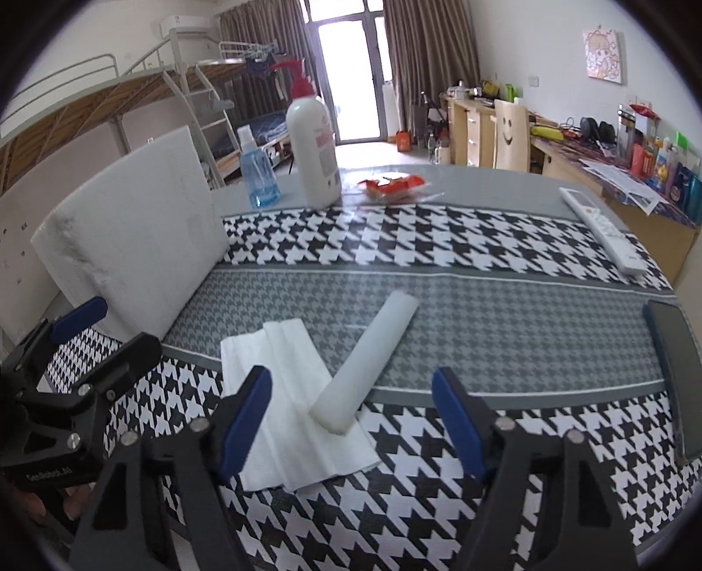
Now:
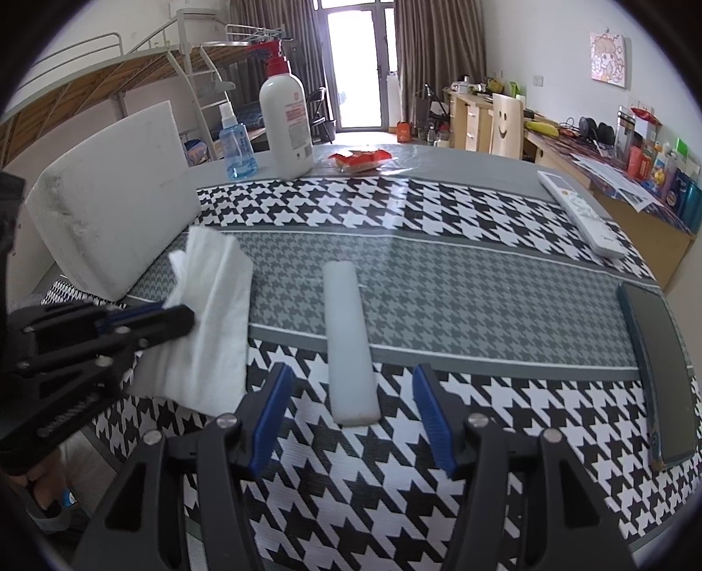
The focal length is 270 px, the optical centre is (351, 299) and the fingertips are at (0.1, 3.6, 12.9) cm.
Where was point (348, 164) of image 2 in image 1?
[383, 193]
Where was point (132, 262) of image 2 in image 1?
[164, 308]
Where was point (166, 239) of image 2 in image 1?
[197, 279]
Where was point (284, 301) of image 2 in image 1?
[341, 351]
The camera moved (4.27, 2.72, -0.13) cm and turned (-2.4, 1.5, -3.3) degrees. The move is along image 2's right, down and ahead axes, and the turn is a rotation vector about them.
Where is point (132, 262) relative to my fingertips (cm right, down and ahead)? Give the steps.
In image 1: (164, 308)
Lens distortion: too large to triangulate
Estimated depth ≈ 20.8 cm
Right of the camera ≈ -22.6 cm
Down from the camera ≈ -3.8 cm
Offset = (right, down, depth) - fingertips = (-22.6, -3.8, 20.8) - (0.1, 3.6, 12.9) = (-22.7, -7.4, 7.9) cm
Between the fingers? no
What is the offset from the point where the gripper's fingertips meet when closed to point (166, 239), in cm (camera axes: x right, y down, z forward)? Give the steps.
In image 1: (197, 279)
Lens distortion: too large to triangulate
Estimated depth ≈ 25.1 cm
Right of the camera ≈ -21.2 cm
Down from the camera ≈ -6.9 cm
Offset = (right, down, depth) - fingertips = (-21.2, -6.9, 25.1) - (0.1, 3.6, 12.9) = (-21.3, -10.5, 12.2) cm
Between the fingers? no
